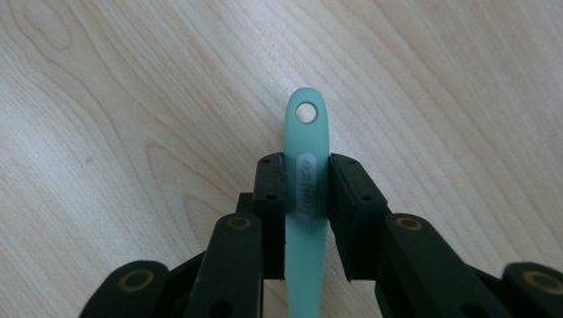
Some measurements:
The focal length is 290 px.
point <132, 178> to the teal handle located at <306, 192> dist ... 8 cm.
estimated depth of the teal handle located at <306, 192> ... 10 cm.
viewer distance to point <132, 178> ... 13 cm.
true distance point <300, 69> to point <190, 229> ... 9 cm.
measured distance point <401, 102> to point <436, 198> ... 5 cm.
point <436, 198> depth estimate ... 13 cm.
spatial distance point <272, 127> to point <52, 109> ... 10 cm.
